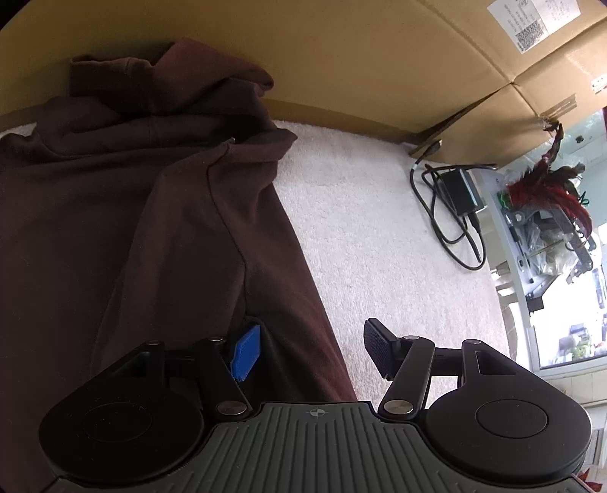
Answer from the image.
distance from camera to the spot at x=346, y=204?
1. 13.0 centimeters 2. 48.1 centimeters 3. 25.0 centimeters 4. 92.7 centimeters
3.
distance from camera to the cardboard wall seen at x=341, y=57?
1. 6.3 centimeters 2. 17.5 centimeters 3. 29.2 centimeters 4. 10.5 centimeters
2.
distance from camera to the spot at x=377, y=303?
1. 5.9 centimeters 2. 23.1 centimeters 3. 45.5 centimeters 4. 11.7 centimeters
2.
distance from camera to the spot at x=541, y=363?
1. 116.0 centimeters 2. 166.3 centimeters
2.
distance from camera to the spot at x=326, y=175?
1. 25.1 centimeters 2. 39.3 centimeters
1.
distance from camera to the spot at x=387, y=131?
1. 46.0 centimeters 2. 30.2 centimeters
2.
